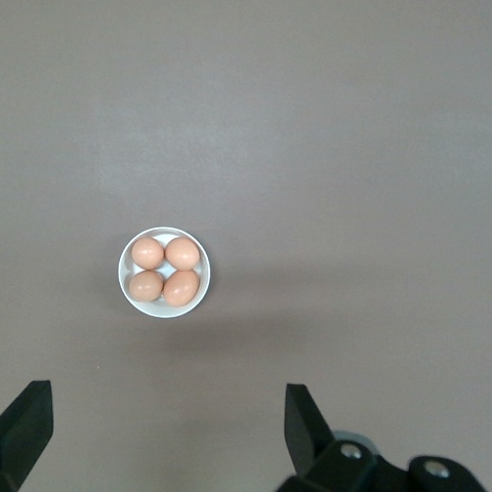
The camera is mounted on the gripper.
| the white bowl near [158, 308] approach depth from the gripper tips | 36.6 cm |
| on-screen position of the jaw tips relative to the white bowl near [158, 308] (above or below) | below |
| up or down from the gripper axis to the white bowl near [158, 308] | down |
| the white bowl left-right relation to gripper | left |
